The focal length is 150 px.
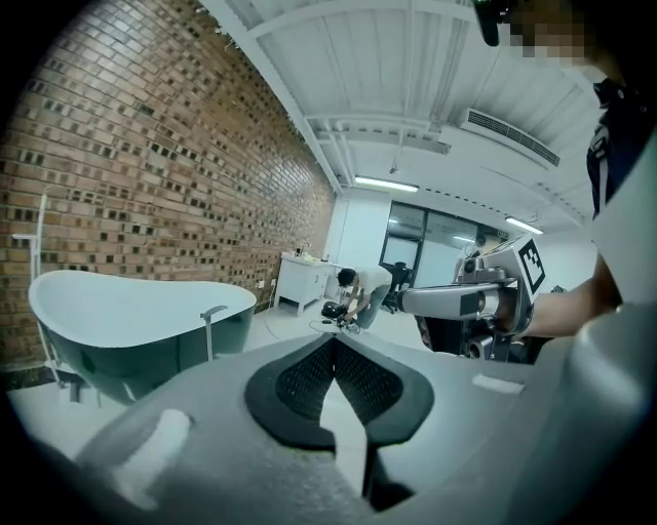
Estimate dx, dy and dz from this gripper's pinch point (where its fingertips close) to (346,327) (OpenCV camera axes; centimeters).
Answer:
(18.8, 85.5, 180.0)

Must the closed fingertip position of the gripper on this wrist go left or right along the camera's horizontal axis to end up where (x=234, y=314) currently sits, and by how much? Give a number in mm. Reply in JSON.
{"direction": "left", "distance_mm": 530}

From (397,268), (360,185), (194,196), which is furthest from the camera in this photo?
(360,185)

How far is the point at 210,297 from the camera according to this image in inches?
40.13

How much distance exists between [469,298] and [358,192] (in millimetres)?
3905

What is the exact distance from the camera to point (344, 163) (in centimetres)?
250.0

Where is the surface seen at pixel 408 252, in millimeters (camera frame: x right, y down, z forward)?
(1858, -125, 3544)

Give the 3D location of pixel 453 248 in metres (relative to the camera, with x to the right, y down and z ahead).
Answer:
(3.012, -0.228, 3.270)

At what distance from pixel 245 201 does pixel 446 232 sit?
13.667 ft

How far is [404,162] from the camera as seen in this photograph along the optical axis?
237.0cm

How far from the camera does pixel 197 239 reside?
0.95 meters

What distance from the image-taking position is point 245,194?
1284 mm

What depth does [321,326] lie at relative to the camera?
76.13 inches

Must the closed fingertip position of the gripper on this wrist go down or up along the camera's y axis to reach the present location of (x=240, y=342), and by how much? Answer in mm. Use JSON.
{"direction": "down", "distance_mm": 520}

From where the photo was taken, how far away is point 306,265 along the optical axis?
2046 millimetres

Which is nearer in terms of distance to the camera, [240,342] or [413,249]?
[240,342]

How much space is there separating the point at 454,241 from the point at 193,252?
471.3 centimetres

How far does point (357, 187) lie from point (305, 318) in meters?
3.14

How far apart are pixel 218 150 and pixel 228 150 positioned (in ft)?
0.32

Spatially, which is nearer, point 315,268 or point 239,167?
point 239,167

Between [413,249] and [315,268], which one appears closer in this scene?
[315,268]

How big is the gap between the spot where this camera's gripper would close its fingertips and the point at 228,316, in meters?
0.82

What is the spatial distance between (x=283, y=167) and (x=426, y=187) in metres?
2.99

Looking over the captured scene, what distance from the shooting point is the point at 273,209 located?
1724 millimetres

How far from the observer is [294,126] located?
1.56 m

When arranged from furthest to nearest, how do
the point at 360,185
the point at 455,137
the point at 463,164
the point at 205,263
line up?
1. the point at 360,185
2. the point at 463,164
3. the point at 455,137
4. the point at 205,263

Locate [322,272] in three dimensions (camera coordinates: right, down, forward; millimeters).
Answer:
(-143, 242, 2600)
